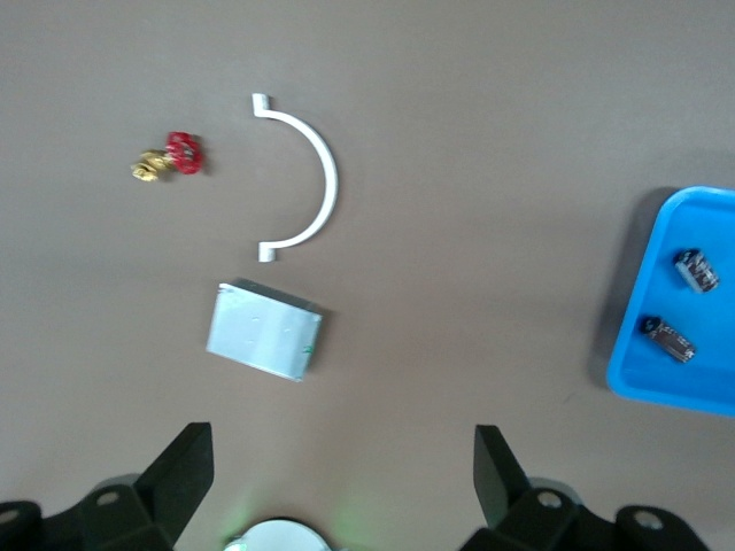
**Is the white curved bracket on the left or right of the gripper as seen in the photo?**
left

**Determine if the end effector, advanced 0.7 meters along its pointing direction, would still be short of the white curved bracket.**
no

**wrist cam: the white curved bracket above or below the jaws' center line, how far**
0.231 meters up

